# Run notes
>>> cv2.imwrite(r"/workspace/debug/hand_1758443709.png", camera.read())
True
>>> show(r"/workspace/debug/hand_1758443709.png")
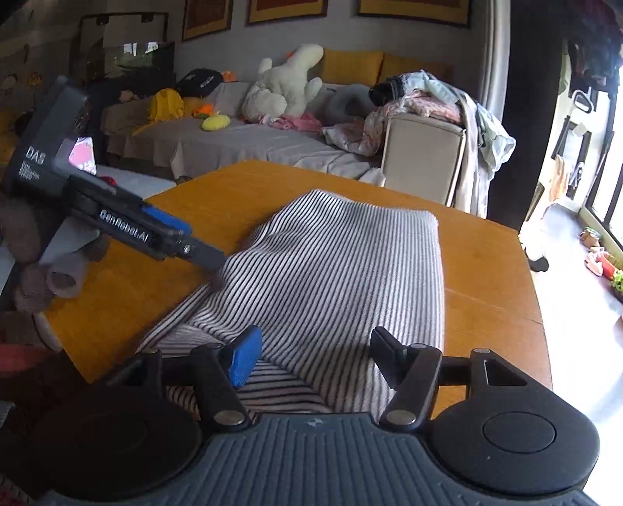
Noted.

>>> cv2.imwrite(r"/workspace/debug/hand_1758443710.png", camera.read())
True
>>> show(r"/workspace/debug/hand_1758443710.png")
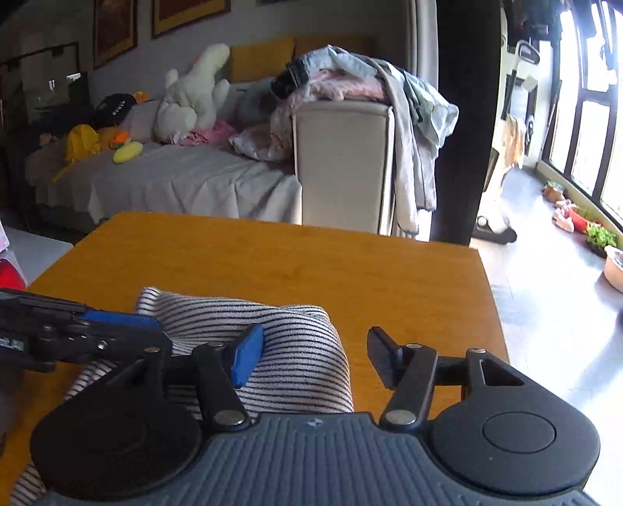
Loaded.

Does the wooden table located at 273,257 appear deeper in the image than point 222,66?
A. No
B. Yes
A
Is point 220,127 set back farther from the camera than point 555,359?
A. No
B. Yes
B
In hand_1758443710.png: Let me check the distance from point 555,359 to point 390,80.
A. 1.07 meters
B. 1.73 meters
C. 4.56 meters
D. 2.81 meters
A
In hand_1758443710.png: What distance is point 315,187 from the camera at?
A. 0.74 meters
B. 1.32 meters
A
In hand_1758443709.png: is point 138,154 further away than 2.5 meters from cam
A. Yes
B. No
B
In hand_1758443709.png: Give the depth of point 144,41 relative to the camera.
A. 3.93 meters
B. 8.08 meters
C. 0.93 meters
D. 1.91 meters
D
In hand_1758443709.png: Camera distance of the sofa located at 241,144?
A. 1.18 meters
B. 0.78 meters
A
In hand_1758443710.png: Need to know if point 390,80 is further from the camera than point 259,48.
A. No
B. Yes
A
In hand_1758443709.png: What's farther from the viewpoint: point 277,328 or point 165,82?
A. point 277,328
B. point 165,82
B
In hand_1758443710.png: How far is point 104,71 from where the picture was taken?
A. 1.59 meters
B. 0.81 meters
A
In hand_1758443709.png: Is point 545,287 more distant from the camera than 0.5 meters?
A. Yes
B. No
A
